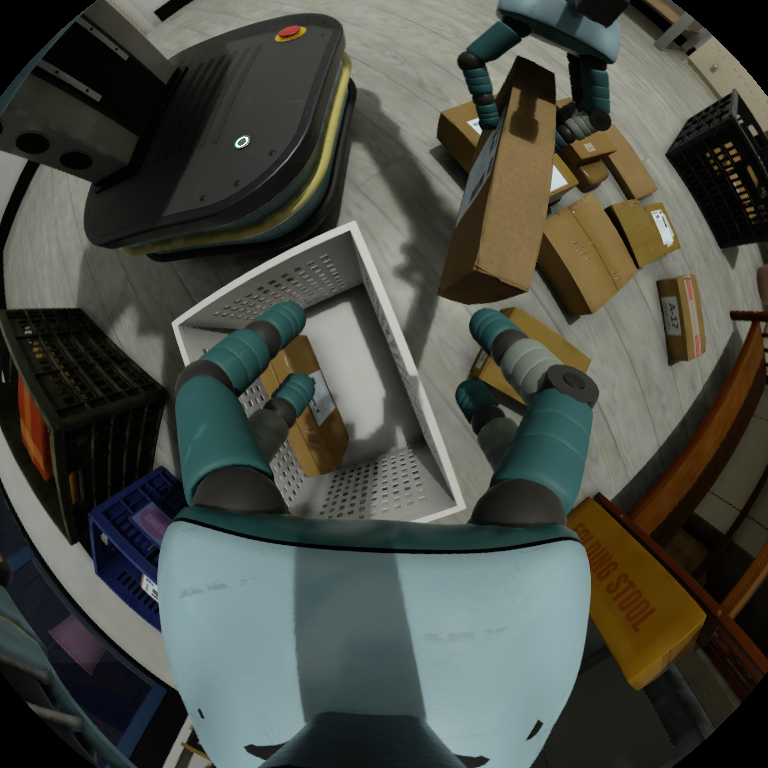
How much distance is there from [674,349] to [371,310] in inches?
28.00

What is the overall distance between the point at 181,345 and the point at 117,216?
23.4cm

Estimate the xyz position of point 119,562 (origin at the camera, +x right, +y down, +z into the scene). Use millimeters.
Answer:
(-721, 486, 438)

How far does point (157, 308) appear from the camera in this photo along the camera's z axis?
1.631ft

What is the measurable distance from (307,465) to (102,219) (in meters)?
0.503

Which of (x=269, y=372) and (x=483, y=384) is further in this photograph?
(x=269, y=372)

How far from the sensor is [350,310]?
48.2 centimetres

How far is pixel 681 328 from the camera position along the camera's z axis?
0.394 metres

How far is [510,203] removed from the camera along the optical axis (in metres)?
0.127

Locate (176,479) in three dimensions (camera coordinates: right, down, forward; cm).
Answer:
(-51.7, 23.8, 56.4)

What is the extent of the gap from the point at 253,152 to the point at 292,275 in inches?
6.32

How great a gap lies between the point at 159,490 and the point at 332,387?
50.4 cm

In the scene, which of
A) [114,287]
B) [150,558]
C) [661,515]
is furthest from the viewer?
[114,287]

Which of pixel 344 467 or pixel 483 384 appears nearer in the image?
pixel 483 384

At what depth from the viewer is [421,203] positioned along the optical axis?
0.447 metres

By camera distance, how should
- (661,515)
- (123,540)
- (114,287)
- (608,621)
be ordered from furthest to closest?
1. (114,287)
2. (661,515)
3. (123,540)
4. (608,621)

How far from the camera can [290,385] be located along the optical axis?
126mm

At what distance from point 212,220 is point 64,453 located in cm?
45.0

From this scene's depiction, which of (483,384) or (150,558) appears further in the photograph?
(150,558)

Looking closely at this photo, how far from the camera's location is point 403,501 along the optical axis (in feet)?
1.196

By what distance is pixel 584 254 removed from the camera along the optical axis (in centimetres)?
37.4

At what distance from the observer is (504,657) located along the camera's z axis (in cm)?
2.0

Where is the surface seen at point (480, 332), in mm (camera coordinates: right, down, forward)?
(37, -20, 106)
